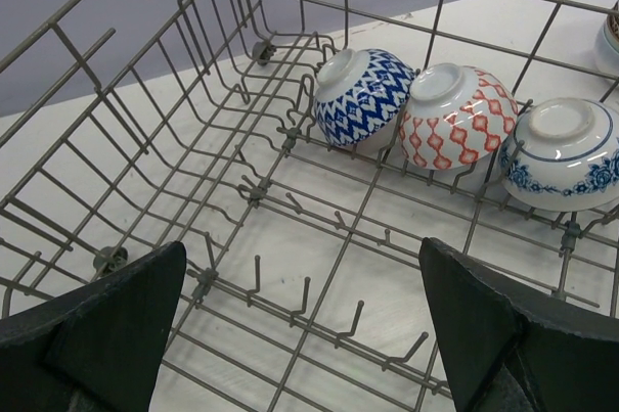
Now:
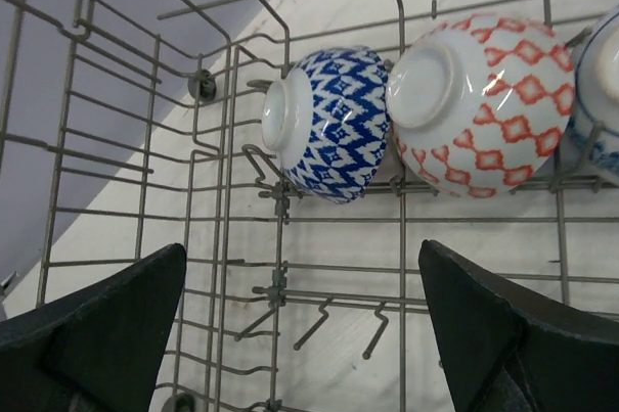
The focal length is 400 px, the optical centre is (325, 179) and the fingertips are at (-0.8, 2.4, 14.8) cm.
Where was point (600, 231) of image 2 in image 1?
[494, 237]
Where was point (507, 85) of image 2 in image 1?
[485, 98]
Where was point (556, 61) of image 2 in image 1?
[511, 105]
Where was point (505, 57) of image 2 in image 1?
[488, 86]
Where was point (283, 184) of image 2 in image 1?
[299, 129]
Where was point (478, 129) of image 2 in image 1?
[460, 113]
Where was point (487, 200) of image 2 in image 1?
[434, 190]
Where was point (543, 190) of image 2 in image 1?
[471, 198]
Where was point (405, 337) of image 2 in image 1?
[339, 263]
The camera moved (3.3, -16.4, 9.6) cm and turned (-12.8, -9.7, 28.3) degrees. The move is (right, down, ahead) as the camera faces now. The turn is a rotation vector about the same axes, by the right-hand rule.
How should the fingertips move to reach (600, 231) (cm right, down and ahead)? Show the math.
Same point in image 1: (494, 237)
Lens distortion: small
With the camera's turn undone = (494, 237) rotated by (12.8, 9.7, -28.3) degrees = (568, 37)
Shift in y = 37 − 231 = -194 px
Pixels from centre = 37 − 179 = -142 px
Depth = (focal length × move down − pixels from centre × move ahead) ÷ shift = (400 × (-16.4) − (-142) × 9.6) ÷ (-194) = (-6560 − (-1363.2)) ÷ (-194) = -5196.8 ÷ (-194) = 26.8 cm
Right of the camera ≈ 18.6 cm
Down from the camera ≈ 3.5 cm
From the fingertips = (right, down, depth) − fingertips = (18.6, 3.5, 26.8) − (-0.8, 2.4, 14.8) = (19.4, 1.1, 12.0) cm
Would the fingertips close on that exact spot? no
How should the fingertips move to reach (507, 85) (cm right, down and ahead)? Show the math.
Same point in image 1: (485, 98)
Lens distortion: small
With the camera's turn undone = (485, 98) rotated by (12.8, 9.7, -28.3) degrees = (494, -109)
Shift in y = -109 − 85 = -194 px
Pixels from centre = -109 − 179 = -288 px
Depth = (focal length × move down − pixels from centre × move ahead) ÷ shift = (400 × (-16.4) − (-288) × 9.6) ÷ (-194) = (-6560 − (-2764.8)) ÷ (-194) = -3795.2 ÷ (-194) = 19.6 cm
Right of the camera = (x − centre x) × depth ÷ focal length = (507 − 325) × 19.6 ÷ 400 = 8.9 cm
Down from the camera = (y − centre y) × depth ÷ focal length = (85 − 179) × 19.6 ÷ 400 = -4.6 cm
From the fingertips = (right, down, depth) − fingertips = (8.9, -4.6, 19.6) − (-0.8, 2.4, 14.8) = (9.7, -7.0, 4.8) cm
Would the fingertips close on that exact spot? no
